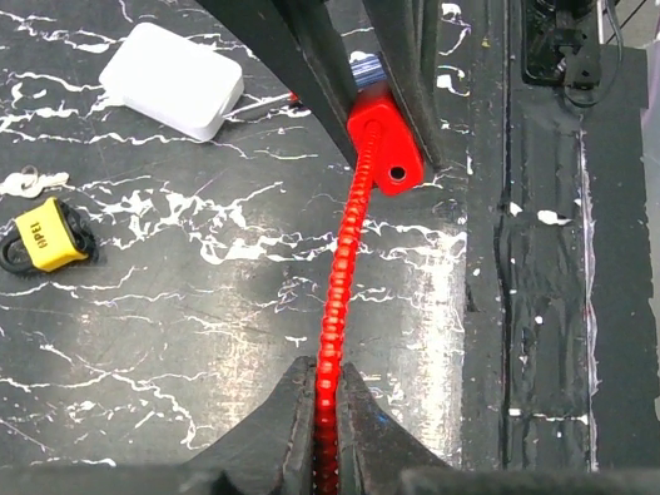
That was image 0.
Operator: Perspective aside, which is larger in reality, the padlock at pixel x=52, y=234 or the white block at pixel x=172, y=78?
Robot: The white block.
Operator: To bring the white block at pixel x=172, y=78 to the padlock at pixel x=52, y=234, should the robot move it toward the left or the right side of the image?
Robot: Left.
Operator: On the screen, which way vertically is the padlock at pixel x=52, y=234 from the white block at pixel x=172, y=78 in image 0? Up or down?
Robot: Down.
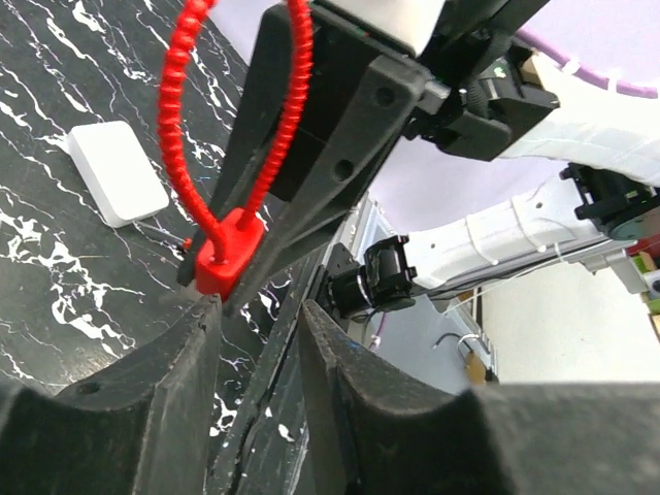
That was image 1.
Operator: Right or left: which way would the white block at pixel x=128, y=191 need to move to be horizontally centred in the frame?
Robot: Right.
